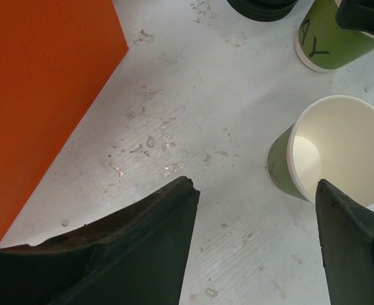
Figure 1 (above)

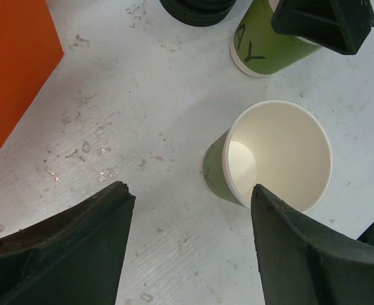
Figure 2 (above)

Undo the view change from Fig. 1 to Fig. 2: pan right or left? Left.
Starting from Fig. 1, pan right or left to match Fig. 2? Right.
